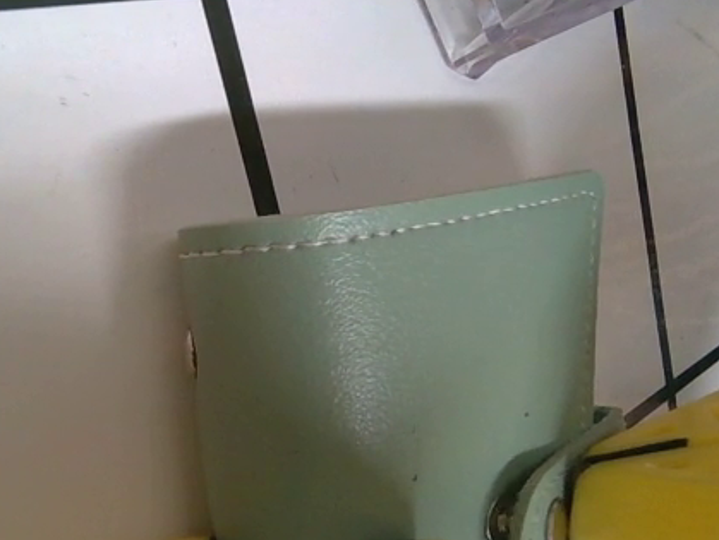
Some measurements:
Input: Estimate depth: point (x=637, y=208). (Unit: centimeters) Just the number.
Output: 16.1
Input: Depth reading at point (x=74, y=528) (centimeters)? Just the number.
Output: 7.9
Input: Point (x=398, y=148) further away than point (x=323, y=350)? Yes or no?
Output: yes
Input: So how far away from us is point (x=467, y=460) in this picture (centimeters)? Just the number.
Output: 9.5
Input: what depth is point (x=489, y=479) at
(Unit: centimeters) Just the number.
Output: 9.9
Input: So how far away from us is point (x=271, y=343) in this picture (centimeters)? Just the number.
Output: 7.7
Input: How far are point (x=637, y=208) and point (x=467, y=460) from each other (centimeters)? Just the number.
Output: 9.1
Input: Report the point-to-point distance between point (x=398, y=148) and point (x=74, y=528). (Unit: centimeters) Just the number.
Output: 7.5
